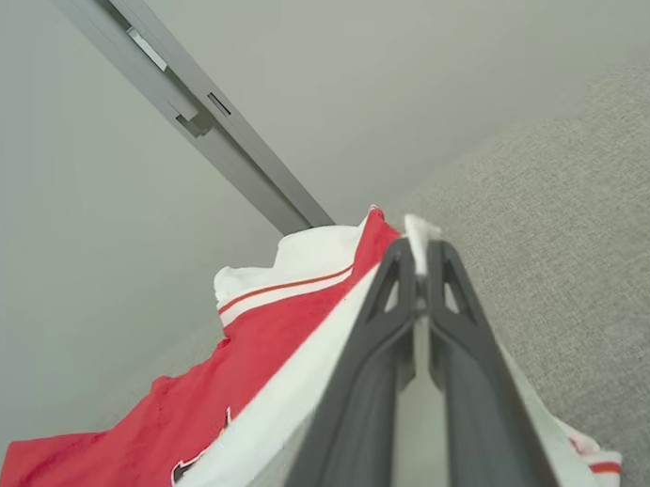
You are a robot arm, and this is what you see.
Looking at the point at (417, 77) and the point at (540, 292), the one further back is the point at (417, 77).
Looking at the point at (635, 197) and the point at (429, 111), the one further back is the point at (429, 111).
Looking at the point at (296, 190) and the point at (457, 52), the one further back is the point at (296, 190).
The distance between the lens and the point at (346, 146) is 25.9 inches.
